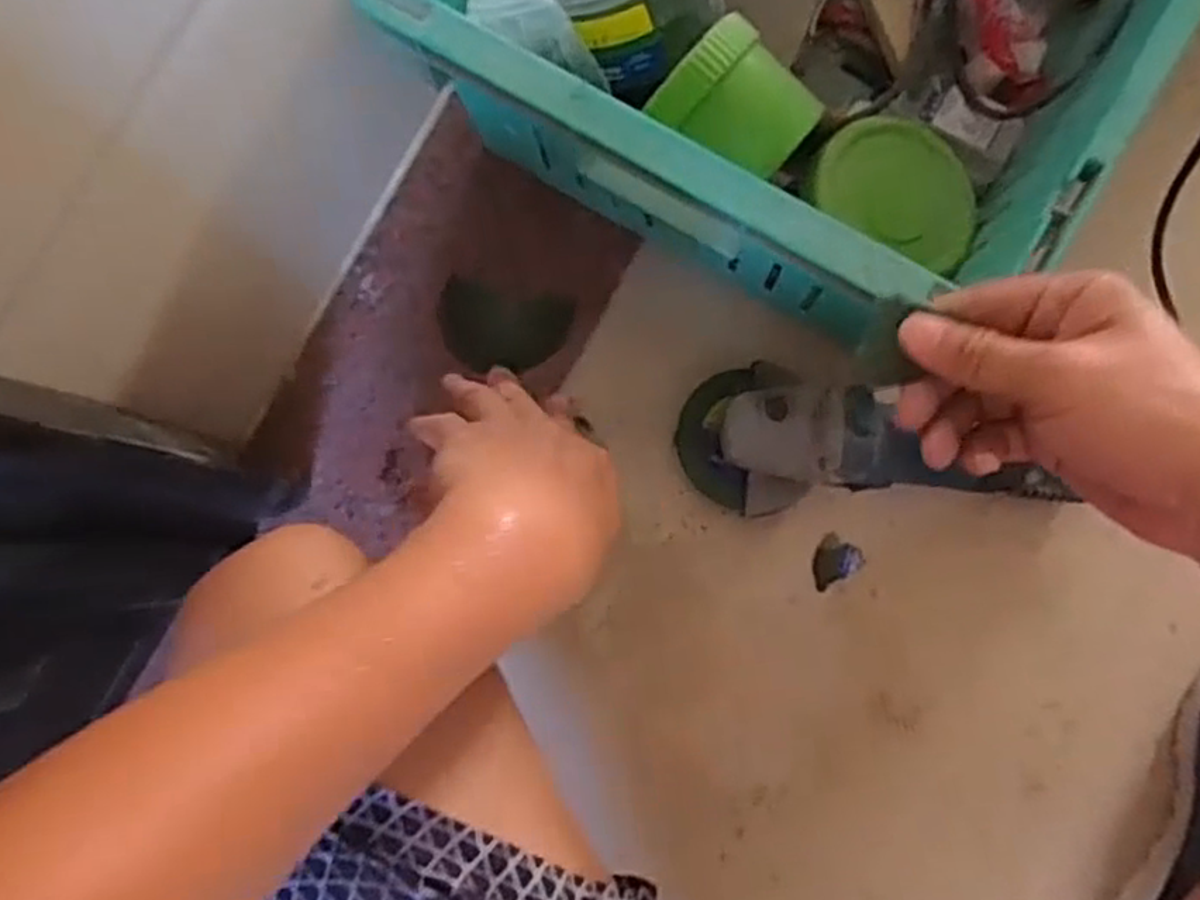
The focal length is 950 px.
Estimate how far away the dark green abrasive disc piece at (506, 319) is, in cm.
74.9
